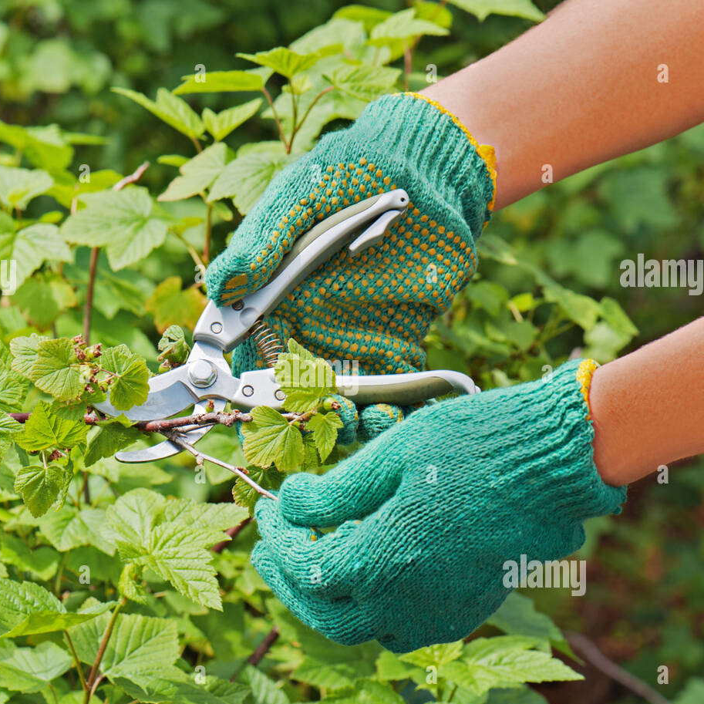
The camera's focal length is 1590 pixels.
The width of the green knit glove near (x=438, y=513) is 10.2 centimeters.
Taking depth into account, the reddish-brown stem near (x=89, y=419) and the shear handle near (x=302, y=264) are 14.0 centimeters apart.
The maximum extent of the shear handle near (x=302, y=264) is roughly 13.5 centimeters.
